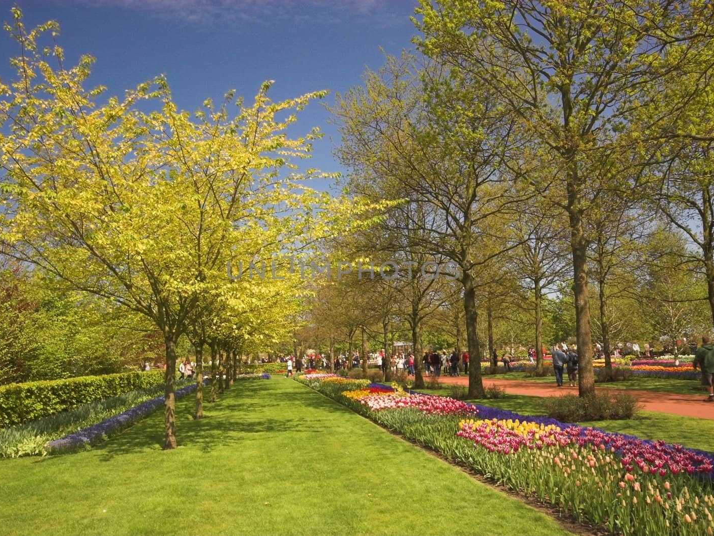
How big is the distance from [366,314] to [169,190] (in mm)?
16122

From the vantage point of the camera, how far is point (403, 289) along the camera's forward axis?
23006 millimetres

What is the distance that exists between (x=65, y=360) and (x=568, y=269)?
24.8 meters

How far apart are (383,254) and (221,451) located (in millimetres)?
11020

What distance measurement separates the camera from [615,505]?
4713 mm

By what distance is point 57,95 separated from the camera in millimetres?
8422

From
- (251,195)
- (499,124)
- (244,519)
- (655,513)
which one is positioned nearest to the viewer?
(655,513)

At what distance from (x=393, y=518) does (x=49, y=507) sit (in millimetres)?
4342

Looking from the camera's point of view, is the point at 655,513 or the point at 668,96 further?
the point at 668,96

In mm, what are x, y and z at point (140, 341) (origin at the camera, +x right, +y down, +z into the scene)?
(-10575, 3607, 23259)

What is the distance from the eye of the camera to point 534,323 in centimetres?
3078

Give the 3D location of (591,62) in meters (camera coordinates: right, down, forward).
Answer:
(5.08, -4.46, 10.62)

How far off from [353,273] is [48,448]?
12.9 meters

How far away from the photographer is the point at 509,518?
5.23 m

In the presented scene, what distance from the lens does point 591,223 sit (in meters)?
15.8

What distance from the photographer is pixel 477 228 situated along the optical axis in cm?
2315

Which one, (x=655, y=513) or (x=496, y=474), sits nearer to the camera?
(x=655, y=513)

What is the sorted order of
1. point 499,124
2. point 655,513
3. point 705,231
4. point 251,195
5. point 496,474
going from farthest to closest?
1. point 705,231
2. point 499,124
3. point 251,195
4. point 496,474
5. point 655,513

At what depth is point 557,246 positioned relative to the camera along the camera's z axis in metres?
24.5

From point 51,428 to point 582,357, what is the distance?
12.8m

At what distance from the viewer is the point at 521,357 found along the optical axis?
196 ft

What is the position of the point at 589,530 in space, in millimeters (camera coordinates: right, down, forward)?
(2311, 2608, 4884)

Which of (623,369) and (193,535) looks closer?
(193,535)
